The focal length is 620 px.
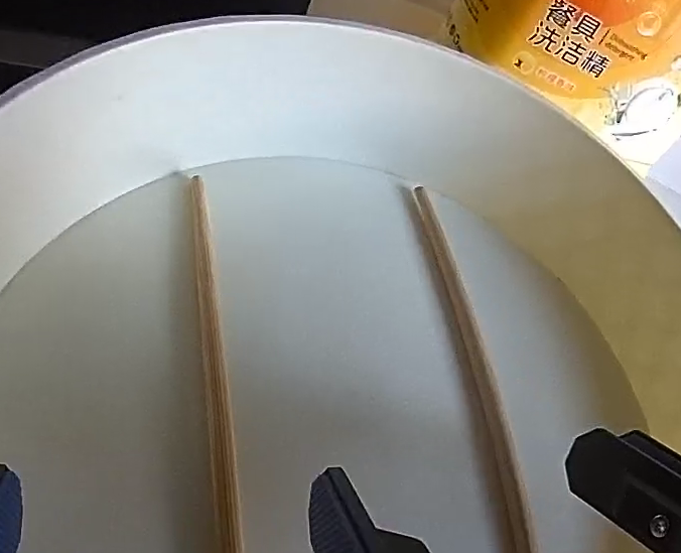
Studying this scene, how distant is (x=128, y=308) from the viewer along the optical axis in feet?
0.560

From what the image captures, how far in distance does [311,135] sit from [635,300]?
14.4 cm

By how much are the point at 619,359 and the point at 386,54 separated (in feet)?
0.502

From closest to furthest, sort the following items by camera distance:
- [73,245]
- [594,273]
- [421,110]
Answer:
1. [73,245]
2. [421,110]
3. [594,273]

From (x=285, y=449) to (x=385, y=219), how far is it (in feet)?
0.316

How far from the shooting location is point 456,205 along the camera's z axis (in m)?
0.245

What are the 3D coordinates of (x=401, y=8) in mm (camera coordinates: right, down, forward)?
(40, -142, 311)

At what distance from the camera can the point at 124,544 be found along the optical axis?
0.450 feet

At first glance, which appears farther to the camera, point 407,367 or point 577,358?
point 577,358

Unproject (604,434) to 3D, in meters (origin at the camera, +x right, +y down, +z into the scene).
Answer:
(0.074, 0.040, 0.153)

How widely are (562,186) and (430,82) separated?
0.066 meters

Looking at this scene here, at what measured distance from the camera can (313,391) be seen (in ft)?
0.593

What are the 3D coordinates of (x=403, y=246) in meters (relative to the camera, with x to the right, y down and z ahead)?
(0.023, -0.011, 0.224)

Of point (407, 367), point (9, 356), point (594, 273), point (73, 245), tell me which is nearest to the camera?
point (9, 356)

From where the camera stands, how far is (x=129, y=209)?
0.188 metres

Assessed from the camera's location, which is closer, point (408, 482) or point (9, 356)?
point (9, 356)

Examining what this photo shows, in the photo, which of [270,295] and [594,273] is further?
[594,273]

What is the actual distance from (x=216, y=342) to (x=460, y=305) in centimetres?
9.1

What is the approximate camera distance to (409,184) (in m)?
0.240

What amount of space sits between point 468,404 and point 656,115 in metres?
0.175

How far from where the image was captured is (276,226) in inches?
8.11

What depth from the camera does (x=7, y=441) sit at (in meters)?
0.138

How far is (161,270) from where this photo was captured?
7.15 inches
